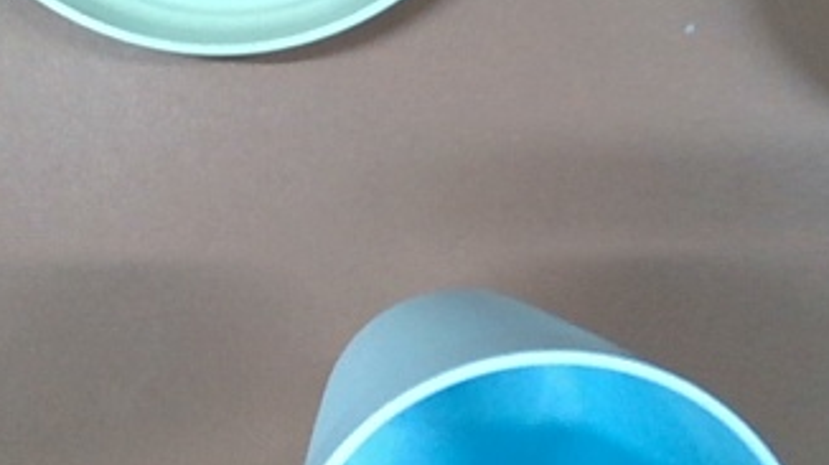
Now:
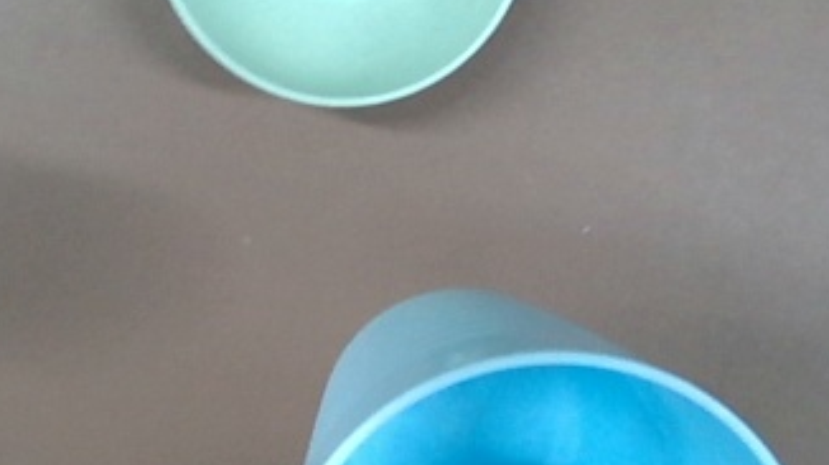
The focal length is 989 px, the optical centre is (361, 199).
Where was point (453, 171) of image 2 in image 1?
out of view
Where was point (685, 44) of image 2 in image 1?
out of view
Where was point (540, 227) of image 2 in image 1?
out of view
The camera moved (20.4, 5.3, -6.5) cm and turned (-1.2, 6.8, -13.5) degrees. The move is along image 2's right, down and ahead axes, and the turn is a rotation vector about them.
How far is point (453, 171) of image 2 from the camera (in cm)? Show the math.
Same point in image 1: out of view, so can't triangulate
Estimated depth: about 41.5 cm
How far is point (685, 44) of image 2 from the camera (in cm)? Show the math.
Same point in image 1: out of view, so can't triangulate
Estimated depth: about 41.5 cm
